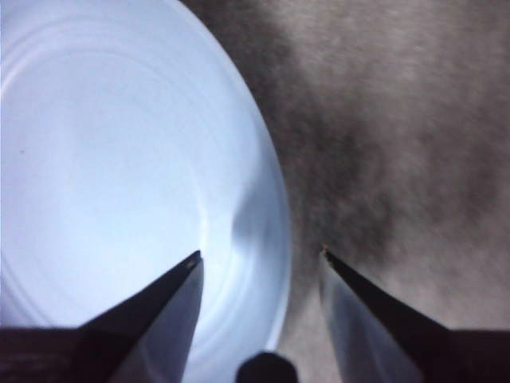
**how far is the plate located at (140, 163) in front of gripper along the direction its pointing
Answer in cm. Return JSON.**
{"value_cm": 3.7}

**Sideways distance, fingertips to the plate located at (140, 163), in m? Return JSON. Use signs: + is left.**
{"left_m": 0.050}

